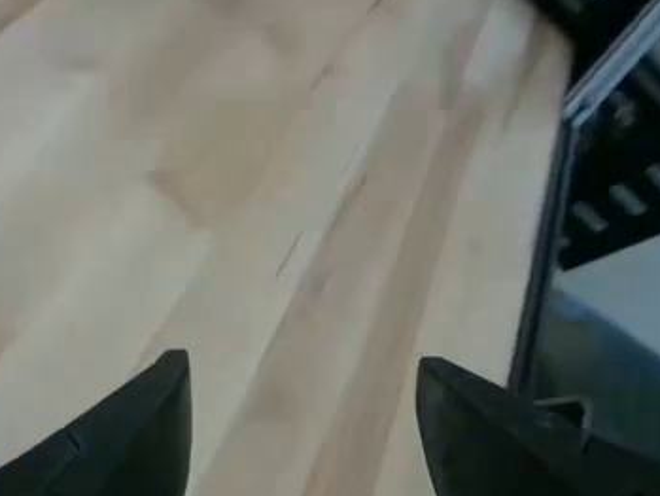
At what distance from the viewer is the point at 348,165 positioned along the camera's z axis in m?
0.36

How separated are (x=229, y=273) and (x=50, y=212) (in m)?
0.08

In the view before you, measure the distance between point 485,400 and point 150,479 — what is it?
4.7 cm

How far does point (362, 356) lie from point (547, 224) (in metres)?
0.22

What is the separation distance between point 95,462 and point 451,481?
0.05 metres

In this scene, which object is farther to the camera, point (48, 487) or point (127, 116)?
point (127, 116)

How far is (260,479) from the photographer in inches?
9.93

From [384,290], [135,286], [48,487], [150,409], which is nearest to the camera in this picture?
[48,487]

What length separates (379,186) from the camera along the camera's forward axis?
370 mm

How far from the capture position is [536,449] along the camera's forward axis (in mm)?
73

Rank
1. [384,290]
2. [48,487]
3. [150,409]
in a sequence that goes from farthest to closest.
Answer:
[384,290] → [150,409] → [48,487]

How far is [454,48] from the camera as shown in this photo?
1.587ft

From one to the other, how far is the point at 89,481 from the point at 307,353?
235 millimetres

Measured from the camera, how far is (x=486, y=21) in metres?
0.53

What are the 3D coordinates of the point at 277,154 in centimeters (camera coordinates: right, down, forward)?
(-2.9, -5.0, 33.0)

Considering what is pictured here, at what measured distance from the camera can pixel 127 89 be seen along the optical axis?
0.941ft

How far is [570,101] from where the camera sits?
0.55m

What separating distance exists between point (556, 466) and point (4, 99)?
0.841ft

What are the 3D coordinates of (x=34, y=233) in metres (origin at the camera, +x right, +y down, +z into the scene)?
(-0.118, -0.006, 0.233)

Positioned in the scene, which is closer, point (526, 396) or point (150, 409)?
point (150, 409)

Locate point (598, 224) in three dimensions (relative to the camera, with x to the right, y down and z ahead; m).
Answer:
(0.294, -0.025, 0.721)

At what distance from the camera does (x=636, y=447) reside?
69.9cm

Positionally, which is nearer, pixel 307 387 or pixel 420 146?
pixel 307 387
